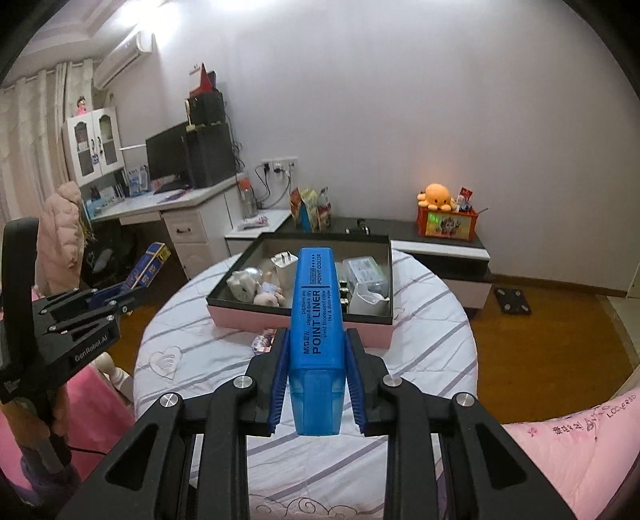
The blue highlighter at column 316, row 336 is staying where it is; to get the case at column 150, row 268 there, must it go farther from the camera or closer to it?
closer
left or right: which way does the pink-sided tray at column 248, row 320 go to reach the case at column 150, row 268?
left
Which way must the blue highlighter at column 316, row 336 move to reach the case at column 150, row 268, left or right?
left
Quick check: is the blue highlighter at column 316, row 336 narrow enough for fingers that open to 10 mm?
nope
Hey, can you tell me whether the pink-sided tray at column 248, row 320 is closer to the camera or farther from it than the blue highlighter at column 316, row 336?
farther
